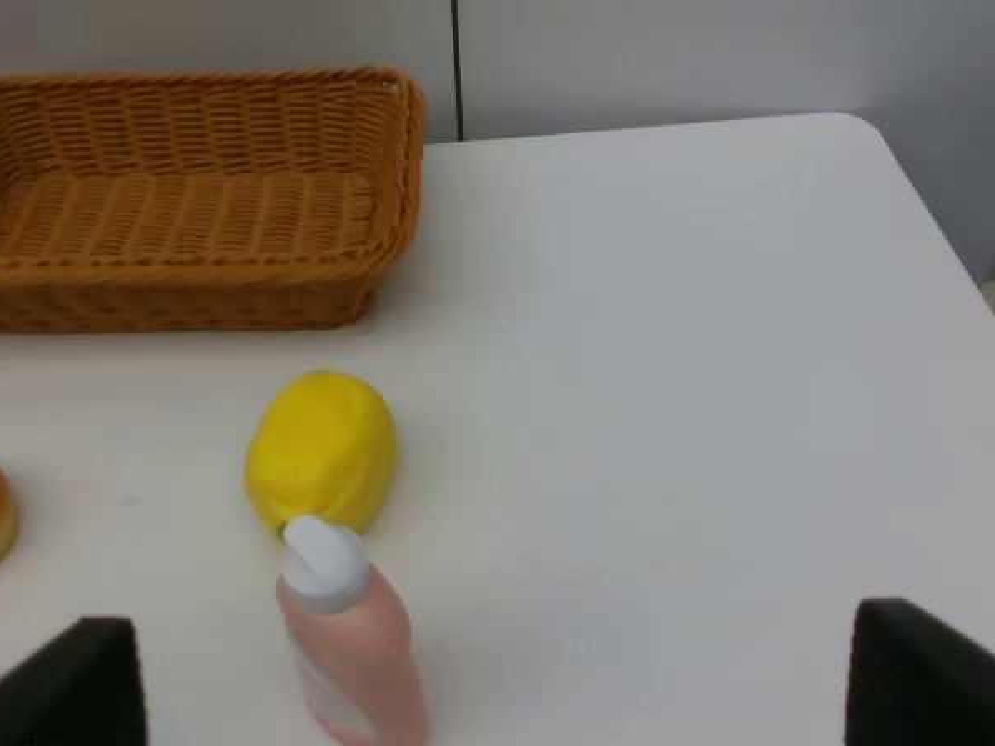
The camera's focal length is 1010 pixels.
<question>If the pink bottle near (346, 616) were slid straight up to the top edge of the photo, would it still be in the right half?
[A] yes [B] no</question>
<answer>B</answer>
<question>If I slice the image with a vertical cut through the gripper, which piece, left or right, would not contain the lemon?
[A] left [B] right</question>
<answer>B</answer>
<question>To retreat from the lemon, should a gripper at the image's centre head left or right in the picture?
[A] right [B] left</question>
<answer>A</answer>
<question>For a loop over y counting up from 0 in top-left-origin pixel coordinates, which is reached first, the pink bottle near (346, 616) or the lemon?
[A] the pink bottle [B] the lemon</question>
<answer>B</answer>
